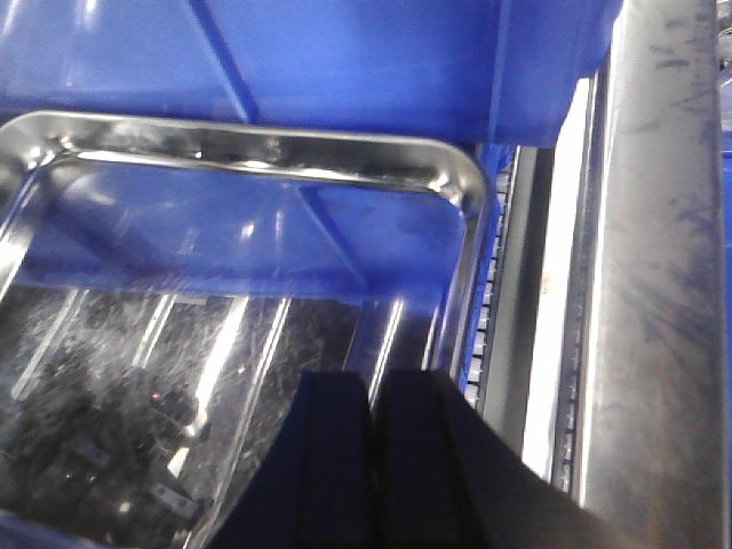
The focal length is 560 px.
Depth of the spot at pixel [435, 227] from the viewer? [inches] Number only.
10

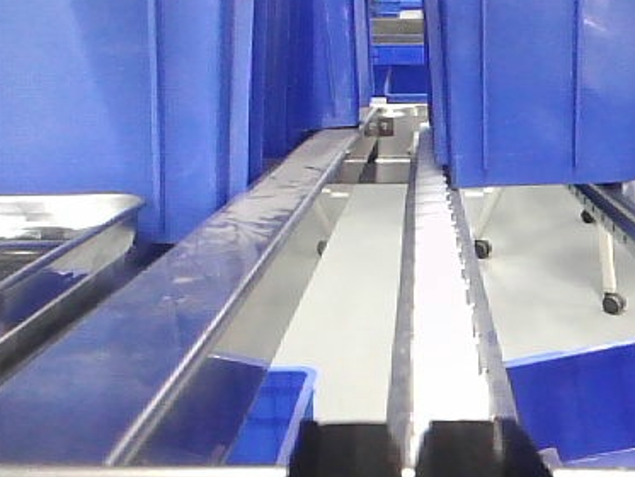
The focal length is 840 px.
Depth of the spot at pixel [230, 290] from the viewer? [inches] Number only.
12

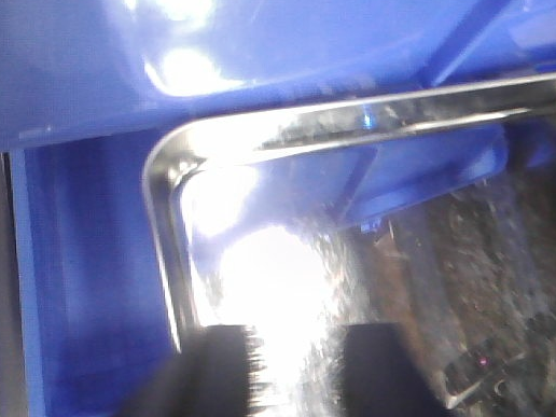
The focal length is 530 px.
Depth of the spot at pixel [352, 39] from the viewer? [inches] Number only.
9

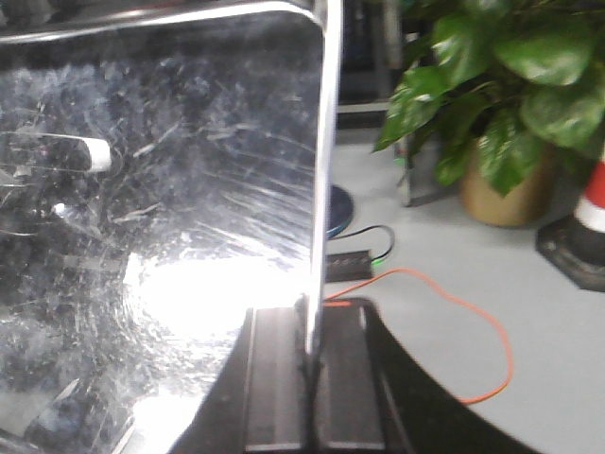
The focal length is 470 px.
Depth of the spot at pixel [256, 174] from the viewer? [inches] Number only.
7

